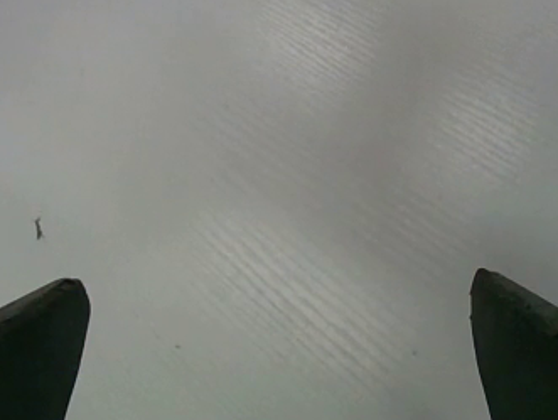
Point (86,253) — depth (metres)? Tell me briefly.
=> 0.366 metres or so.
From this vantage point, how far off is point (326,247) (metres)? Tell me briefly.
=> Roughly 0.304 metres from the viewpoint.
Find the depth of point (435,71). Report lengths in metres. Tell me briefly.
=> About 0.288 metres.
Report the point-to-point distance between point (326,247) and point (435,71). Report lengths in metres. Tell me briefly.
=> About 0.092 metres apart.
